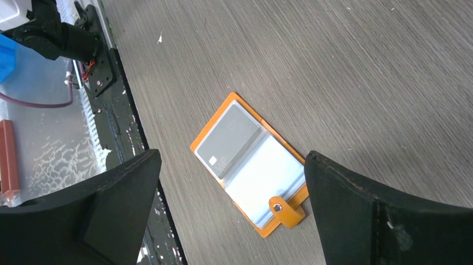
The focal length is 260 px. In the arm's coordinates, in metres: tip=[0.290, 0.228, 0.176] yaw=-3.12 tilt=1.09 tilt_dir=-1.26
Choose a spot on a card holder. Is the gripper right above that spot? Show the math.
Card holder: at (244, 153)
Going straight down, the gripper lands at: (303, 159)
Error right in the picture ≈ -0.070 m
Error up in the picture ≈ 0.009 m
Picture right, in the arm's axes = (cos(yaw), sin(yaw)) = (cos(-3.12), sin(-3.12)) = (-1.000, -0.022)
Picture up, in the arm's axes = (-sin(yaw), cos(yaw)) = (0.022, -1.000)
Move = error right × picture right + error up × picture up = -0.070 × (-1.000, -0.022) + 0.009 × (0.022, -1.000) = (0.070, -0.007) m
Goal = tip + move = (0.290, 0.228) + (0.070, -0.007) = (0.360, 0.221) m
Distance to move = √(0.070² + (-0.007)²) = 0.070 m
Lined up (within 0.02 m)? 0.070 ≥ 0.02, so no
